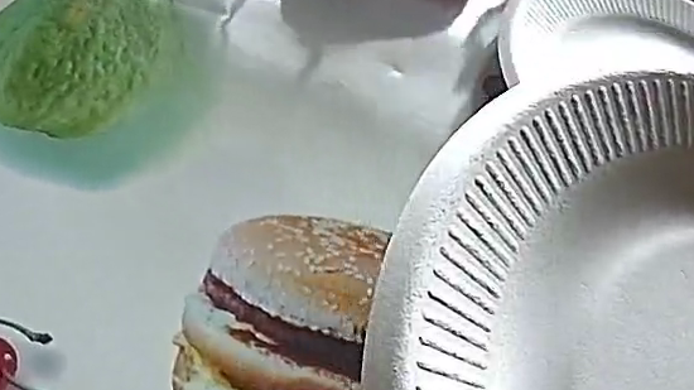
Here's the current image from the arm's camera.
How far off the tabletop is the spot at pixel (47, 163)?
about 0.000m

